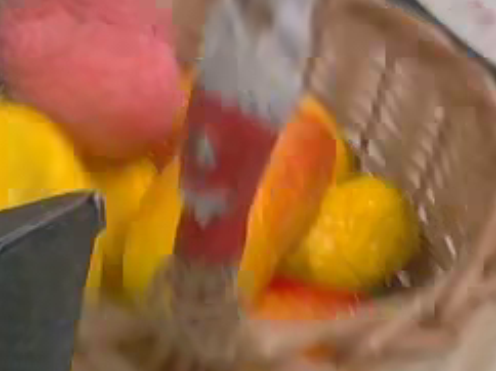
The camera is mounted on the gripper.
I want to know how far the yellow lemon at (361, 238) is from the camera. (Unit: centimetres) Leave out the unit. 27.9
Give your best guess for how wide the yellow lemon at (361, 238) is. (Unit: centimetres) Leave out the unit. 3.5
